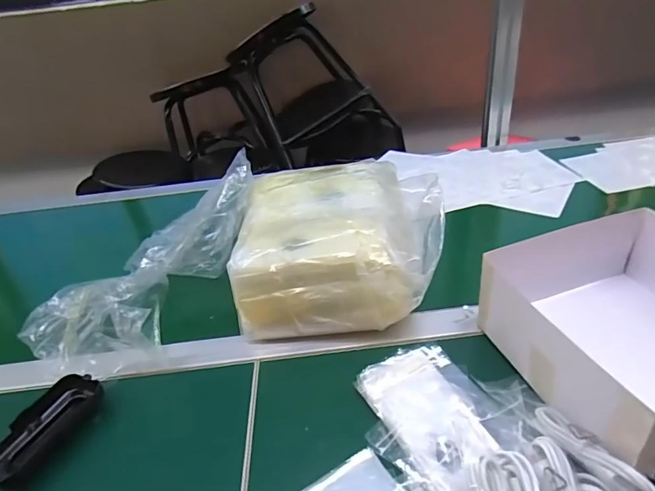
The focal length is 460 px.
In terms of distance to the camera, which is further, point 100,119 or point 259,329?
point 100,119

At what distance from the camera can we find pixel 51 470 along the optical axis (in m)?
0.42

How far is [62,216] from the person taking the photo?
2.27m

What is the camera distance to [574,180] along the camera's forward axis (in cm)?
74.5

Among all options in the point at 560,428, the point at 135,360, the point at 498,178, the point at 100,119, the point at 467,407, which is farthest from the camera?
the point at 100,119

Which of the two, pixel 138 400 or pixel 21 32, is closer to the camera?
pixel 138 400

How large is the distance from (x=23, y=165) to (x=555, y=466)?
7.903 feet

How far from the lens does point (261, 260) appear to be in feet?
1.54

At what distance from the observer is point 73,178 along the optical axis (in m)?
2.21

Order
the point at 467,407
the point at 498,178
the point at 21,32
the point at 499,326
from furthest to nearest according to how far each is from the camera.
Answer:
1. the point at 21,32
2. the point at 498,178
3. the point at 499,326
4. the point at 467,407

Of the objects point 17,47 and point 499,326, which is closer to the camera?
point 499,326

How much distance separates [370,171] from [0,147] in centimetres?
208.0

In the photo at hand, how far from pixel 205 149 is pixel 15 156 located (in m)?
1.06

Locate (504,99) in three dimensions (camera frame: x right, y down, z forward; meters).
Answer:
(0.330, -0.272, 0.842)

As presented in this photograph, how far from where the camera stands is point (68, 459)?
0.43 meters

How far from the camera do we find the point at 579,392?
1.172 feet

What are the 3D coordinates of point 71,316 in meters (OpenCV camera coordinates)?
(-0.286, 0.080, 0.520)

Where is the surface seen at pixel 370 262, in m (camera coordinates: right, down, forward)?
(0.042, 0.017, 0.446)

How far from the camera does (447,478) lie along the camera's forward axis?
351 mm

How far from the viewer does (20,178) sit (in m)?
2.11

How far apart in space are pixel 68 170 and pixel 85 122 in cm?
25.2

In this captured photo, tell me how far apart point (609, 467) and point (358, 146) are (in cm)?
144.8

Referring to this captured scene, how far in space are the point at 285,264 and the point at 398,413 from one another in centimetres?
17.9
